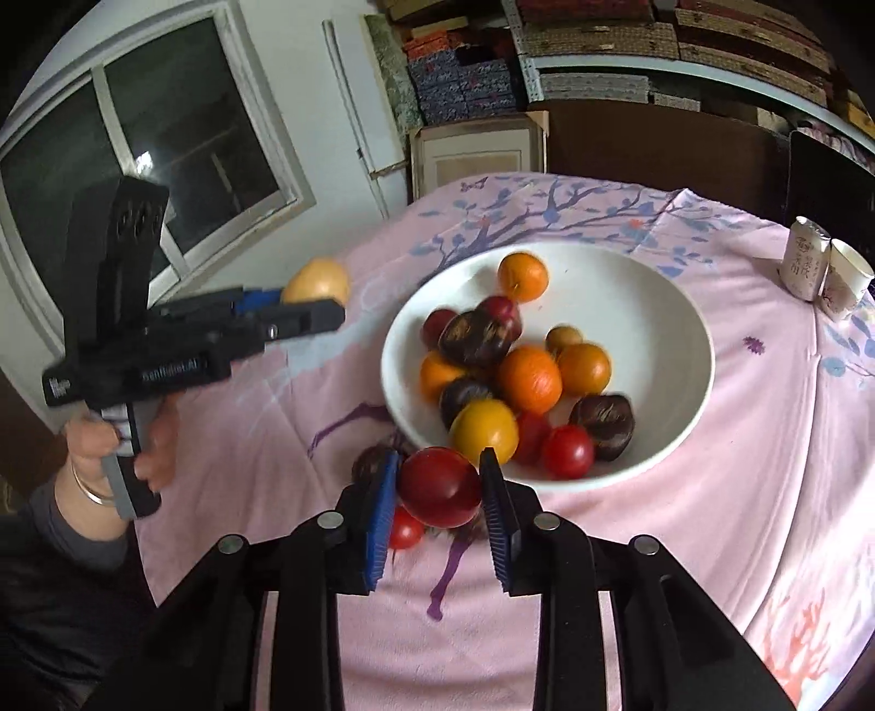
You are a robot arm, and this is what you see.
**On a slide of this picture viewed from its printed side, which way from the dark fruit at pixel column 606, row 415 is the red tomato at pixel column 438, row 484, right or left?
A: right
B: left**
B

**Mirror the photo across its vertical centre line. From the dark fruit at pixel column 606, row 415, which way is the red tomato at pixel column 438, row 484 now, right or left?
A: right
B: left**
A

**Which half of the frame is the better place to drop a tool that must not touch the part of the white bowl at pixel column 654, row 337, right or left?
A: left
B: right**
A

